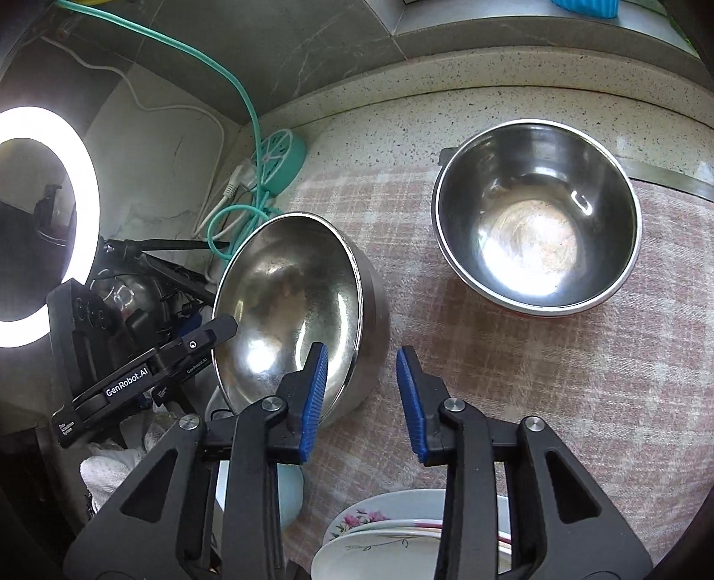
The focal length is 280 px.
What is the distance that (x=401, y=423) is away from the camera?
6.67 inches

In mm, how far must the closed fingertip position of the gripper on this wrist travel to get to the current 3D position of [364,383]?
18

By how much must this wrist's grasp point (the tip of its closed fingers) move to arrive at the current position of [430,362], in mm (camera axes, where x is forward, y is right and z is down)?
(41, 46, 15)

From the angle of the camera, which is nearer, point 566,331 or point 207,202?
point 566,331

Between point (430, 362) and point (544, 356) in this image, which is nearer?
point (544, 356)

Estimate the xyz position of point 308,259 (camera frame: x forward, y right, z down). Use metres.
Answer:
(0.193, -0.035, -0.016)

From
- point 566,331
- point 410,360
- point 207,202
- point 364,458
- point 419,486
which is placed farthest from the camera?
point 207,202

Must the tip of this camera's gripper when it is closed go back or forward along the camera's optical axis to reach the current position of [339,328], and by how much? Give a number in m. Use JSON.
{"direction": "forward", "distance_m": 0.054}

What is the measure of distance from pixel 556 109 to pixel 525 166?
145mm

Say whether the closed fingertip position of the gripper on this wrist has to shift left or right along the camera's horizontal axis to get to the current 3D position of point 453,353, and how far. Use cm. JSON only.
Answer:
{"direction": "right", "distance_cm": 5.9}

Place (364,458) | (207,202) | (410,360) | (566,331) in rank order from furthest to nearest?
1. (207,202)
2. (364,458)
3. (566,331)
4. (410,360)

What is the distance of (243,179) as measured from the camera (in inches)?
13.69

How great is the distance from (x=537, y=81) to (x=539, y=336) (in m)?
0.260

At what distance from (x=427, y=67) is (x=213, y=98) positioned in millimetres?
366

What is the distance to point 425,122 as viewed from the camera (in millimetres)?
261

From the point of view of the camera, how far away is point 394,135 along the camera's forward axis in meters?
0.281

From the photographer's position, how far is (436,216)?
0.132m

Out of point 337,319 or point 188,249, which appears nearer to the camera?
point 337,319

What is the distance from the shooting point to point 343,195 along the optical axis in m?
0.253

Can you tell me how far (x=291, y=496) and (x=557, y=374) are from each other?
0.660ft

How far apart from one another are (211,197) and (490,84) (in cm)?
44.5

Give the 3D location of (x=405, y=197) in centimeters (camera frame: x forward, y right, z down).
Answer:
(21.5, 3.9, -6.9)

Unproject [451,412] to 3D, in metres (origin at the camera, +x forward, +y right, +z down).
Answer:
(0.073, 0.028, 0.039)

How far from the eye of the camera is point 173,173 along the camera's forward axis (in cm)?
36.4

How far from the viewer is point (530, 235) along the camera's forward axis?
0.486 ft

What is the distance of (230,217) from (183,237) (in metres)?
0.106

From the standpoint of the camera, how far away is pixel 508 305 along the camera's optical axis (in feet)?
0.331
